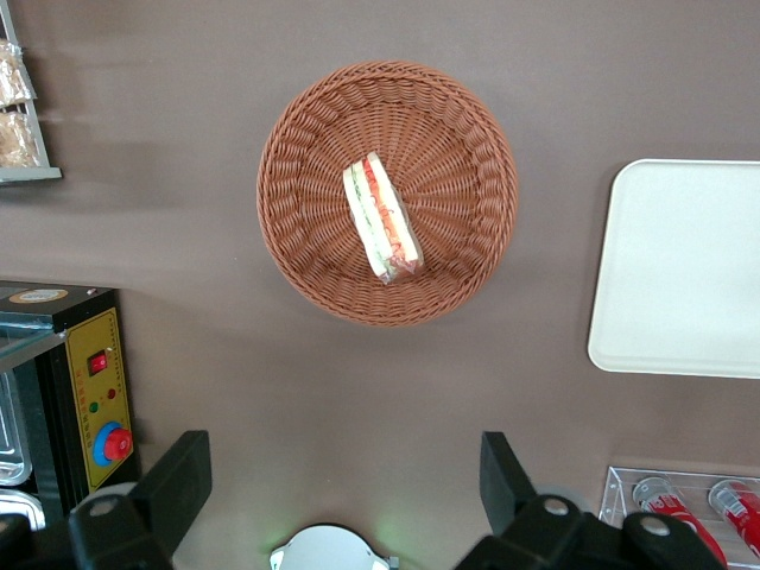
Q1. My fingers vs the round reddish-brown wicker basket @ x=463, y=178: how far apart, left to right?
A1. 0.109 m right

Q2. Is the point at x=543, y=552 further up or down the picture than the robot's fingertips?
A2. Down

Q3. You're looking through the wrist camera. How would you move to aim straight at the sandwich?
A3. 0.014 m right, then 0.076 m up

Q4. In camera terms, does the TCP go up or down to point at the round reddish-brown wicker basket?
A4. Up

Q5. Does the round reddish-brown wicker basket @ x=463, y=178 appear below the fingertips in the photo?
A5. No

